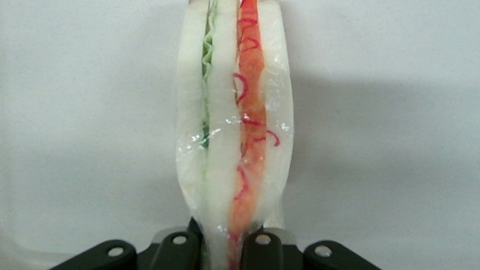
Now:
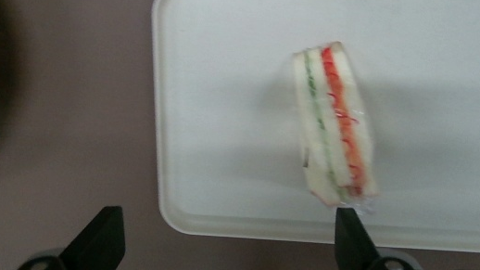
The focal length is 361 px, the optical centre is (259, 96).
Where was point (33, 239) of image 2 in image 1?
out of view
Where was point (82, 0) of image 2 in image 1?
out of view
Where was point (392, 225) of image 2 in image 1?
out of view
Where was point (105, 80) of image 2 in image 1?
out of view
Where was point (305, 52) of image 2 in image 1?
out of view
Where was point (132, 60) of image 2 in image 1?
out of view
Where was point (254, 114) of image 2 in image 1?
[129, 98]
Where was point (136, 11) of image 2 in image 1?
out of view
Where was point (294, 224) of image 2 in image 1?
out of view
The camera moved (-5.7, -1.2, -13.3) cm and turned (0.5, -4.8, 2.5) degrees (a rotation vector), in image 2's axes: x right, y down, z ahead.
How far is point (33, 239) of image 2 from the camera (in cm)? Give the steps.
Same point in image 1: out of view, so can't triangulate
Depth ≈ 42.1 cm
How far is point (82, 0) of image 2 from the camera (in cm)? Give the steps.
Same point in image 1: out of view, so can't triangulate
Depth ≈ 35.4 cm
